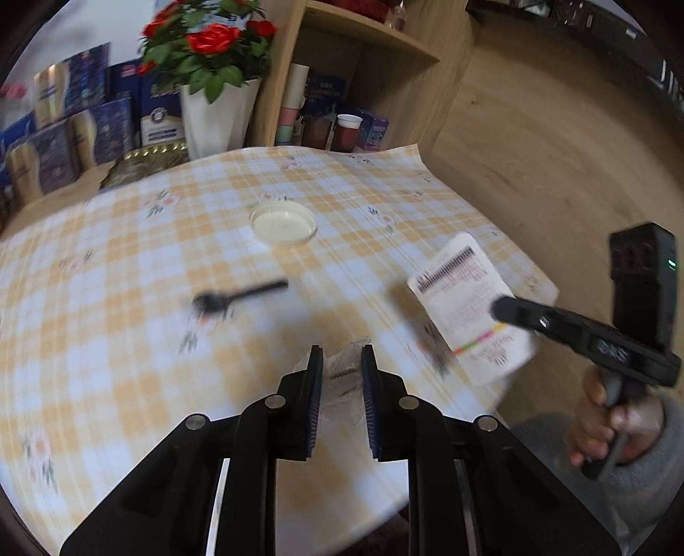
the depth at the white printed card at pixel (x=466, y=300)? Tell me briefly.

7.2 in.

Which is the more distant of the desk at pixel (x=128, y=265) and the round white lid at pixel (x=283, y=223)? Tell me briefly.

The round white lid is deeper.

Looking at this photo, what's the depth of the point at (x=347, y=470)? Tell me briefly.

Depth: 6.6 in.

